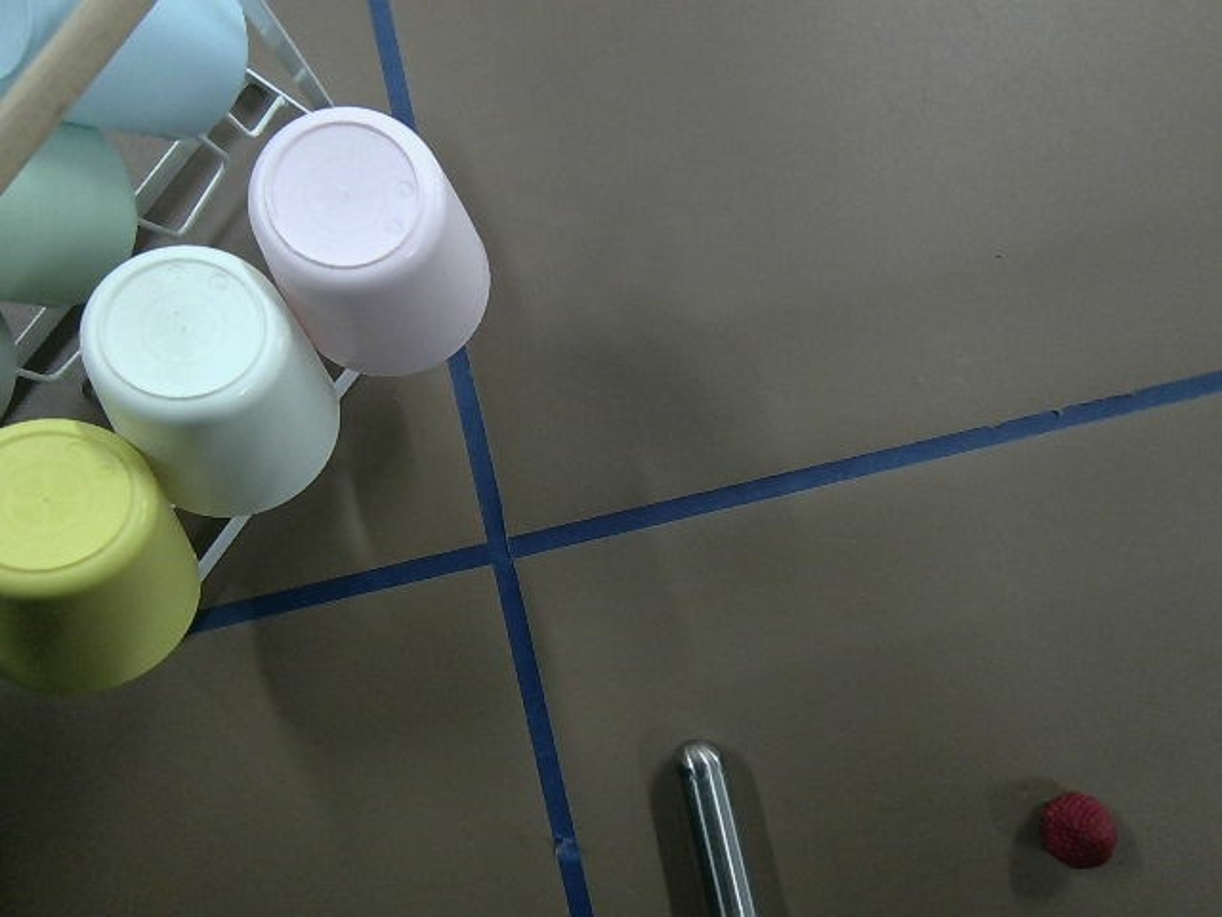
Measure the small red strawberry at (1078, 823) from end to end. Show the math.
Physical size ≈ 3.0 cm
Edges: (1078, 793), (1078, 868)
Size in pixels = 868 − 793 = 75 px
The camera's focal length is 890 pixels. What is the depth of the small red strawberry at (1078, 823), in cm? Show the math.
Distance = focal length × physical size ÷ size in pixels = 890 × 3.0 ÷ 75 = 35.6 cm
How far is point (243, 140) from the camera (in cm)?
41.0
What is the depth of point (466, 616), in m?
0.400
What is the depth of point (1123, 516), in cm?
40.7
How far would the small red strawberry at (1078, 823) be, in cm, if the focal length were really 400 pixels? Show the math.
Distance = focal length × physical size ÷ size in pixels = 400 × 3.0 ÷ 75 = 16.0 cm
